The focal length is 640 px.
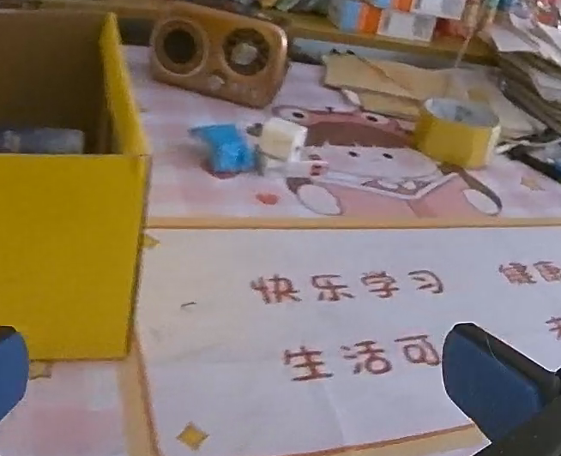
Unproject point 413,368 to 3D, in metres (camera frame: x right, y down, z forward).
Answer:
(0.076, 0.081, 0.358)

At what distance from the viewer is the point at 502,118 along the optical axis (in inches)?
29.68

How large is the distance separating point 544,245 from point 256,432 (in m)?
0.331

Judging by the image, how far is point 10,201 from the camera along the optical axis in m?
0.242

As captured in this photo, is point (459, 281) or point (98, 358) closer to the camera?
point (98, 358)

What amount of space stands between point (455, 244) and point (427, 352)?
0.136 metres

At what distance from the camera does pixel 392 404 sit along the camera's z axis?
33.1 centimetres

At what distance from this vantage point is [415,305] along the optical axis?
40.9cm

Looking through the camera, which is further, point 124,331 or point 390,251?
point 390,251

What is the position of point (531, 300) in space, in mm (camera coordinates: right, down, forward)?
(183, 55, 441)

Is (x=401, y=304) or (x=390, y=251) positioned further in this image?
(x=390, y=251)

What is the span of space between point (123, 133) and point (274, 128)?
0.704ft

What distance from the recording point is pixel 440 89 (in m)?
0.772

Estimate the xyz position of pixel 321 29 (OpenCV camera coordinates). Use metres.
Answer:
(0.054, -0.253, 0.795)

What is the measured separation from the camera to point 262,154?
510mm

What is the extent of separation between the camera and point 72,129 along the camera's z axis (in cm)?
43.4

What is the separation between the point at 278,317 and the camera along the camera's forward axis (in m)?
0.372

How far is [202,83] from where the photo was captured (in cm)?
61.5

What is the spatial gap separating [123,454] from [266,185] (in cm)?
27.4

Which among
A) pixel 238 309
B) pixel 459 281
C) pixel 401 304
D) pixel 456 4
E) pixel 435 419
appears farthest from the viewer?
pixel 456 4

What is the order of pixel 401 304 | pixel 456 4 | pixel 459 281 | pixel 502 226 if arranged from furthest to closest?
pixel 456 4 → pixel 502 226 → pixel 459 281 → pixel 401 304

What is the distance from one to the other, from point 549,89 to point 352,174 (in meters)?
0.343

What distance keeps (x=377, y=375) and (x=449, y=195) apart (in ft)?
0.825
